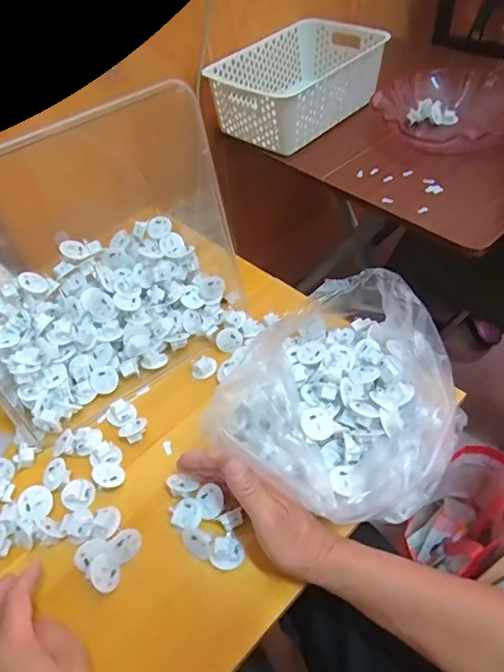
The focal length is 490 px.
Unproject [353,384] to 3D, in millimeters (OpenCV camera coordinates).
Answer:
(107, 51, 516)

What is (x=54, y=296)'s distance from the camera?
603mm

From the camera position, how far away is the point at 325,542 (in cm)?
40.2

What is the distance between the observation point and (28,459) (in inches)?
20.80

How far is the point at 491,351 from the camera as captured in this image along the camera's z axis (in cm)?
118.6

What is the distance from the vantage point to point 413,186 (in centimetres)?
77.0

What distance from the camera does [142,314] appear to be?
60.6 centimetres

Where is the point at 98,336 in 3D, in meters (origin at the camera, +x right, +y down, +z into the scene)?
(-0.181, 0.000, 0.577)

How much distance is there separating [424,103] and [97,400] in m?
0.756

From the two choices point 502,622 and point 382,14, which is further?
point 382,14

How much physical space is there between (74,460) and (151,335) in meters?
0.169

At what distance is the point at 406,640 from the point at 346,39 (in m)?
0.975

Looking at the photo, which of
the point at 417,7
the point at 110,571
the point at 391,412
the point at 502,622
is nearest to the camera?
the point at 502,622

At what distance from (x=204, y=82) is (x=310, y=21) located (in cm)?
26.8

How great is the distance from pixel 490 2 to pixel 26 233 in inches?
46.07

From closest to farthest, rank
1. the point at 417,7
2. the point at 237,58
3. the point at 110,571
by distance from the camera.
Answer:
the point at 110,571
the point at 237,58
the point at 417,7

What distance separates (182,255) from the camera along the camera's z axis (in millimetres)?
625

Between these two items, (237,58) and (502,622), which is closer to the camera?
(502,622)

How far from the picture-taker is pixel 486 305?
0.787 metres

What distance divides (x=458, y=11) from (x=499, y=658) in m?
1.392

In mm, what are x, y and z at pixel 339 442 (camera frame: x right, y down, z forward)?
(88, 106, 490)

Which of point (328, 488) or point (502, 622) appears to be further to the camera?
point (328, 488)

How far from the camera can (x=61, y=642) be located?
371 mm
